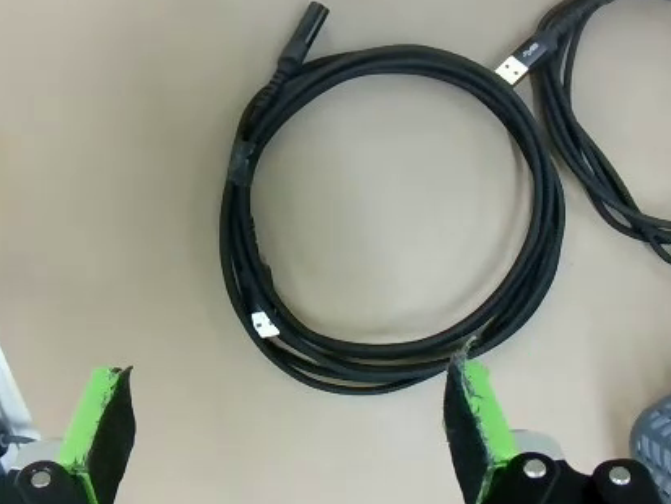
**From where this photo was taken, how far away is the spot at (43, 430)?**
Roughly 279 mm.

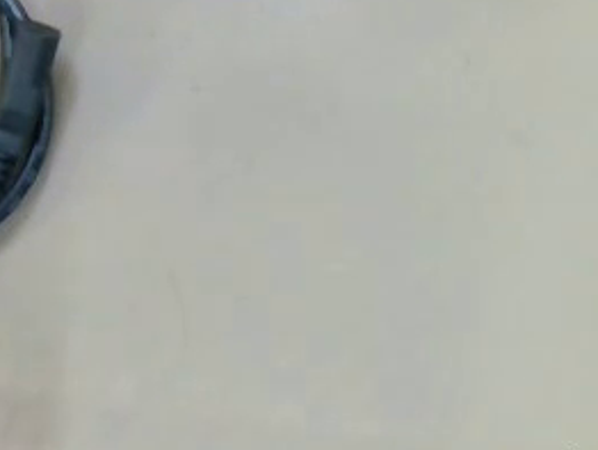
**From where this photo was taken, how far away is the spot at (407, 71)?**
Roughly 298 mm.

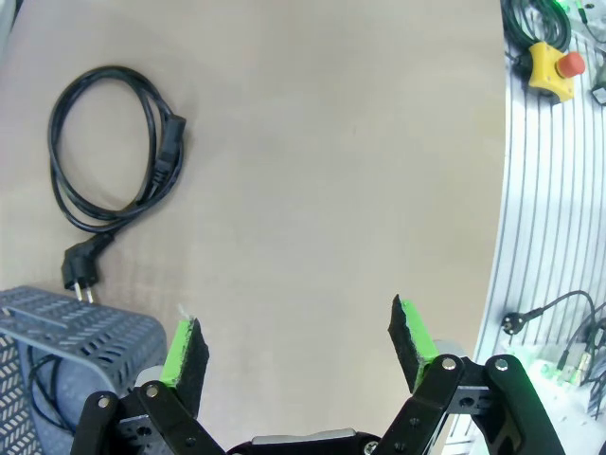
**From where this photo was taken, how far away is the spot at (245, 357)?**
Roughly 304 mm.

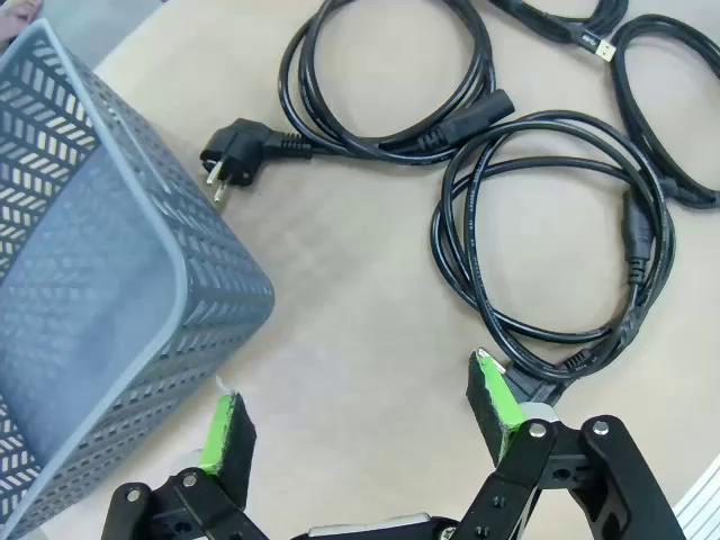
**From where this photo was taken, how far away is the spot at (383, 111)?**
Roughly 252 mm.

